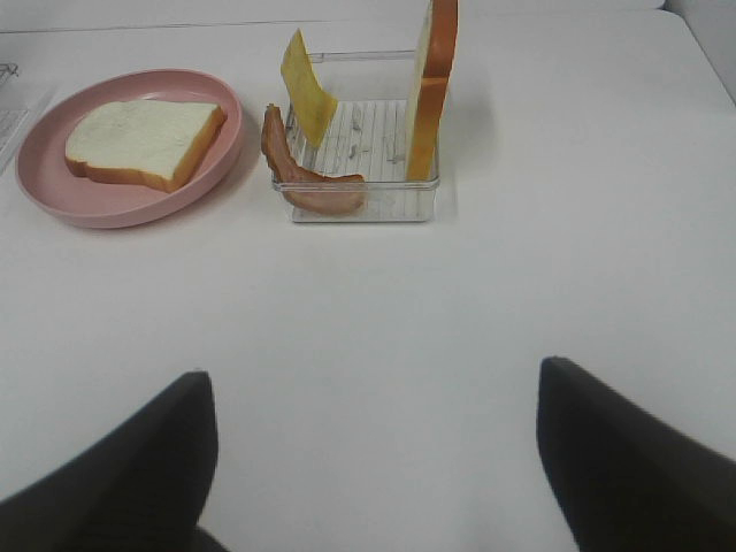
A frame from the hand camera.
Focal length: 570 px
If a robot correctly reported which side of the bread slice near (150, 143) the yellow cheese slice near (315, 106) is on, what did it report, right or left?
right
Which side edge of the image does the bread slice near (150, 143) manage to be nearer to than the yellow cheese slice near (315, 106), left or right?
left
